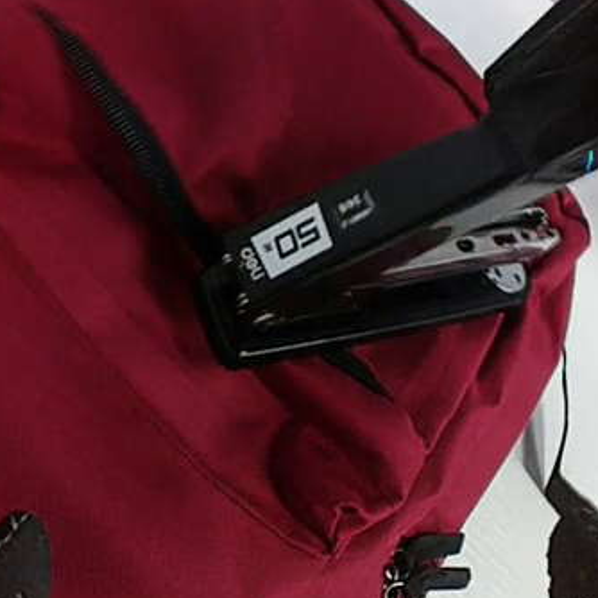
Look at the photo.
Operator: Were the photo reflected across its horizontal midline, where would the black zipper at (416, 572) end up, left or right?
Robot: right
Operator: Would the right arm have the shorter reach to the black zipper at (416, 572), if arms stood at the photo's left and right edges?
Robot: yes
